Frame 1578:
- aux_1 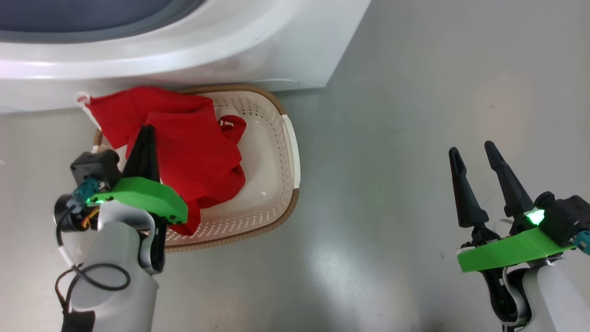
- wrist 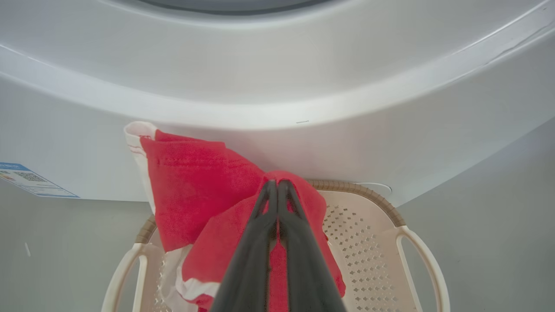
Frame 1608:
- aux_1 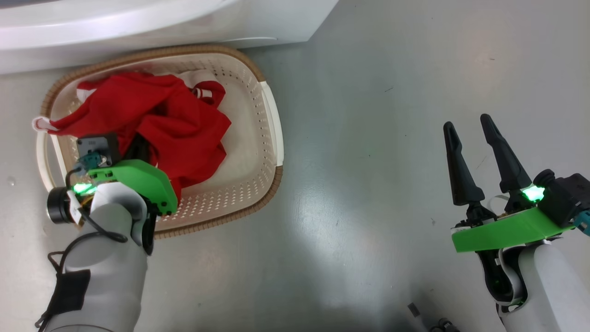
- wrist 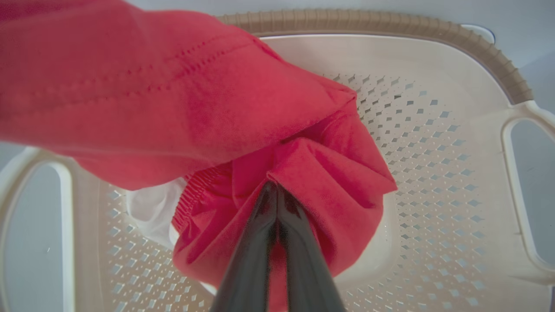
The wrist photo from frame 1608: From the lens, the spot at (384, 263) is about 20.5 cm away.
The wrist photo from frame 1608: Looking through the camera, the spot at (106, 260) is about 16.7 cm away.
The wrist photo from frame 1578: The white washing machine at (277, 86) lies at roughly 15.1 cm from the camera.
